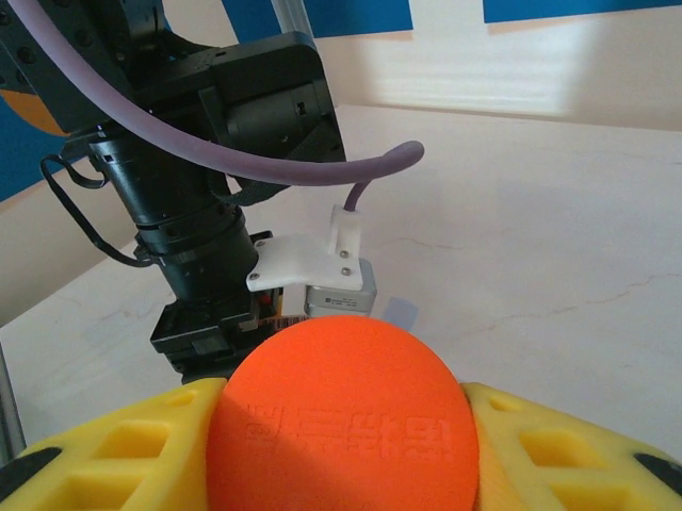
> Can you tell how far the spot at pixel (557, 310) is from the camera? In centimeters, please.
Around 34.4 cm.
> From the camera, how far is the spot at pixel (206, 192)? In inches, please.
Approximately 8.8 in.
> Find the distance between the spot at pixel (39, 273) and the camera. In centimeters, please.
Approximately 65.8 cm.
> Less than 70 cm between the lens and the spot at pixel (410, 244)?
Yes.
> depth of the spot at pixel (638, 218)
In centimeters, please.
Depth: 39.4 cm.
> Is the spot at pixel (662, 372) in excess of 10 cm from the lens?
Yes.
